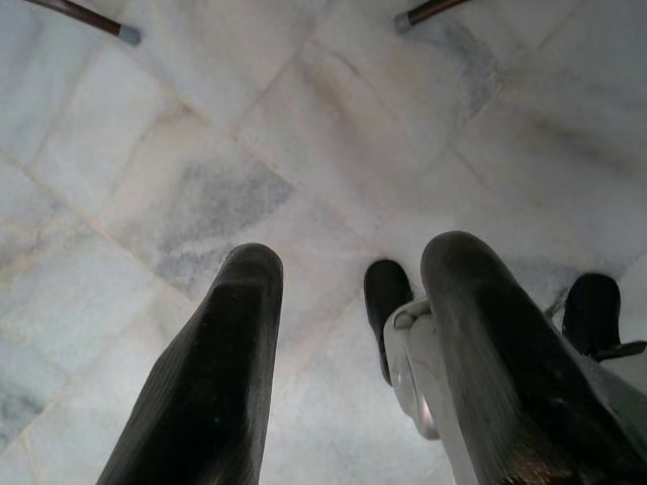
<question>Checking: how far is the spot at <233, 59> from my camera right now, in mm?</question>
<answer>651</answer>
<question>Please report the distance between the lens and the spot at <507, 273>. Measure in mm.</question>
<answer>87</answer>
<question>What distance separates the spot at <27, 155> from the camera, in mm?</question>
<answer>681</answer>
